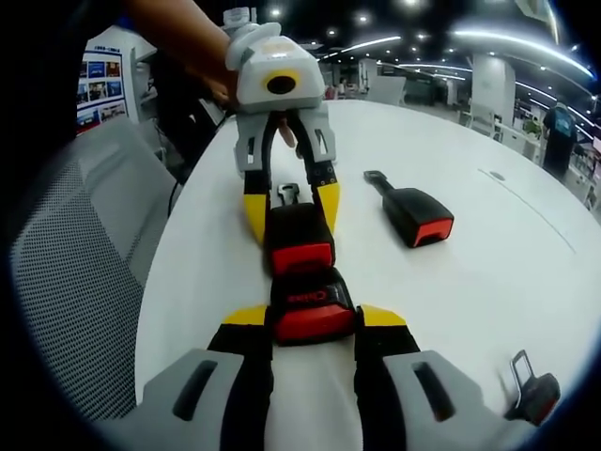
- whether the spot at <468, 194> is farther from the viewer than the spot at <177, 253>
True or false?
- true
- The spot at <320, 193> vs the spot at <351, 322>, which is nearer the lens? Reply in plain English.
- Closer: the spot at <351, 322>
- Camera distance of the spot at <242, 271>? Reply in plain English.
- Roughly 16.7 cm.
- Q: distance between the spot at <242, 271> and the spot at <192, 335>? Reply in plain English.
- Roughly 7.4 cm in a straight line.
